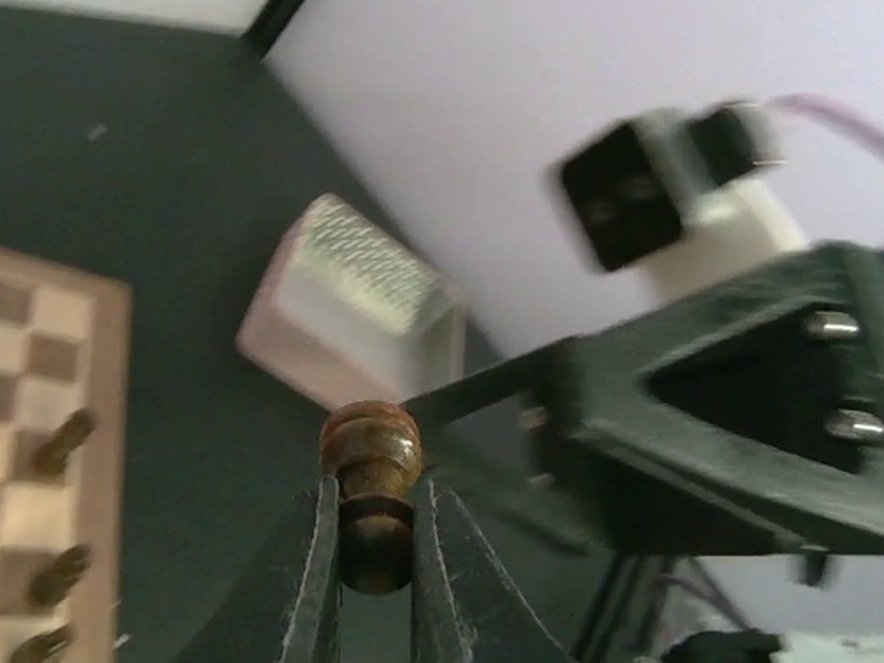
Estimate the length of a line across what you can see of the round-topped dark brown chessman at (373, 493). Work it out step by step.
Real size ≈ 2.7 cm
Edges: (366, 401), (382, 594)
Apparent size = sqrt((382 - 366)^2 + (594 - 401)^2) = 194 px
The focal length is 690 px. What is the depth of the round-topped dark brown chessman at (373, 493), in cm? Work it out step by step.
Distance = focal length * real size / apparent size = 690 * 2.7 / 194 = 9.6 cm
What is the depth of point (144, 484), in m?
0.40
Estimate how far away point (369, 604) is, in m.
0.45
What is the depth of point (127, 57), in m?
0.65
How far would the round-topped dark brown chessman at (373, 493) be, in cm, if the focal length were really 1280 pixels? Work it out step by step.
Distance = focal length * real size / apparent size = 1280 * 2.7 / 194 = 17.8 cm
